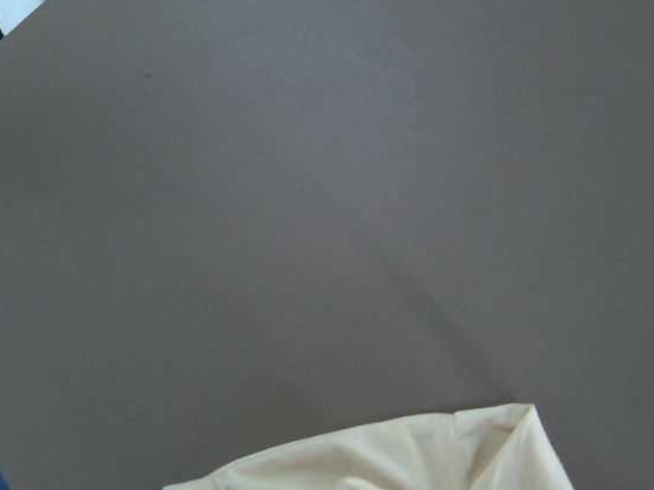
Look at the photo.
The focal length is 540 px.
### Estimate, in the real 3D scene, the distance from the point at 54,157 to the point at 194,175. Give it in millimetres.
81

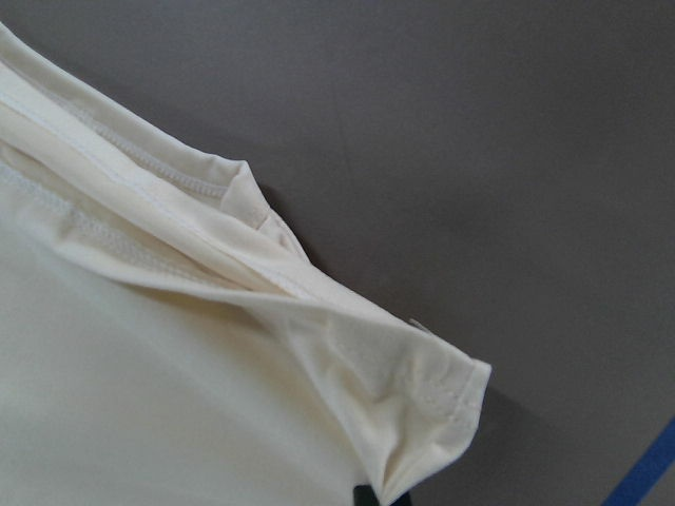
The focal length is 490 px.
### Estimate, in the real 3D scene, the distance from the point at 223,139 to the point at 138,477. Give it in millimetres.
148

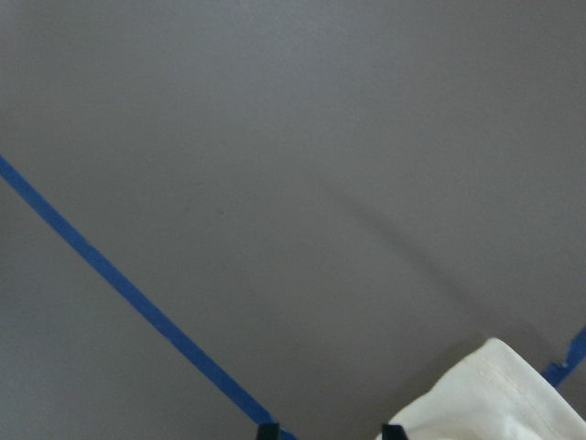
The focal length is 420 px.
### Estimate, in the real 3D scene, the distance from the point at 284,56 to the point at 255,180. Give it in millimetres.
73

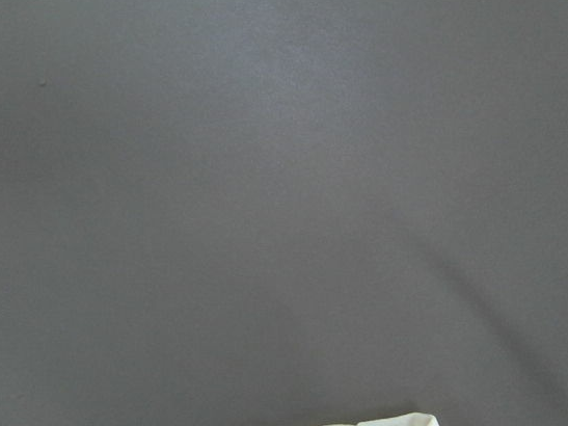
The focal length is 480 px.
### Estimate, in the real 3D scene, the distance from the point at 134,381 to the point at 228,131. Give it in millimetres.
127

